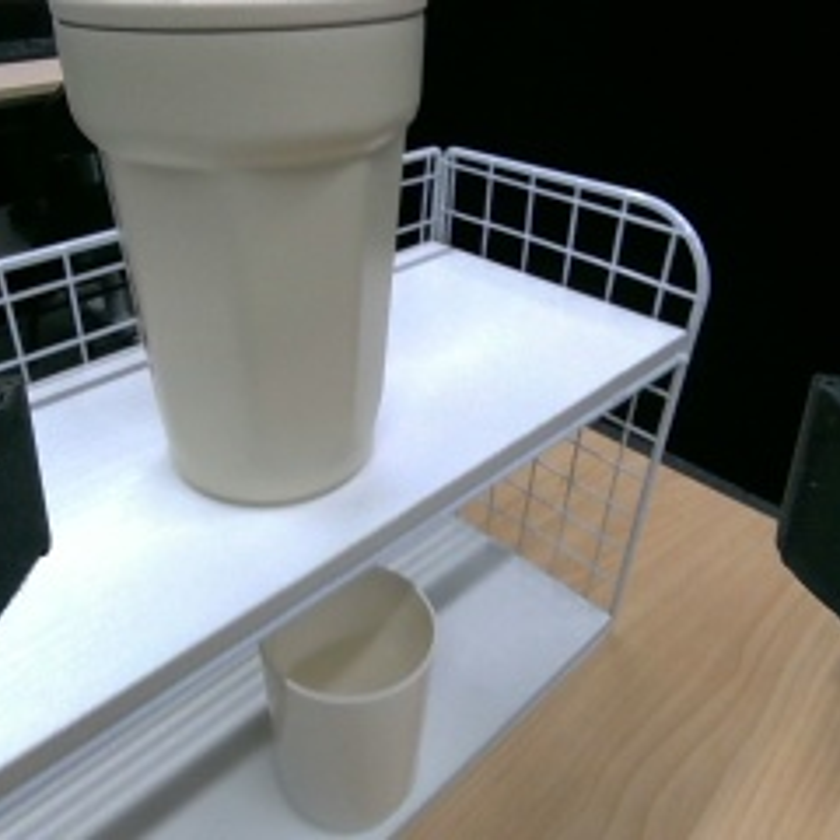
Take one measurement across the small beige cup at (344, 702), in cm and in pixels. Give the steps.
True span: about 6.1 cm
Opposite edges: (272, 712), (425, 692)
Span in the image = sqrt((425 - 272)^2 + (712 - 692)^2) = 154 px
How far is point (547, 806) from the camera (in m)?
0.363
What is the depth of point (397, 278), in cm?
38.1
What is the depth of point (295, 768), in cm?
31.6
